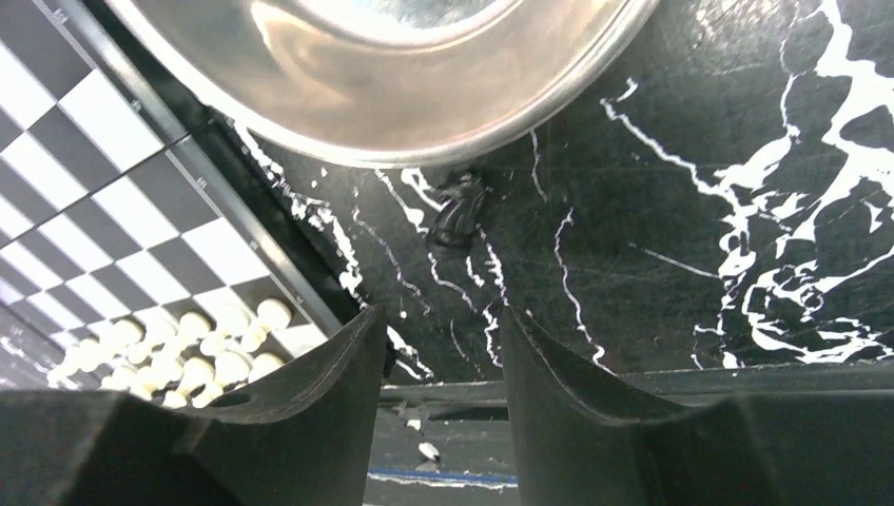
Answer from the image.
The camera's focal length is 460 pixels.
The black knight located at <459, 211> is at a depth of 16.0 cm.
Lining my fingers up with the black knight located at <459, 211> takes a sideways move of 0.5 cm right.
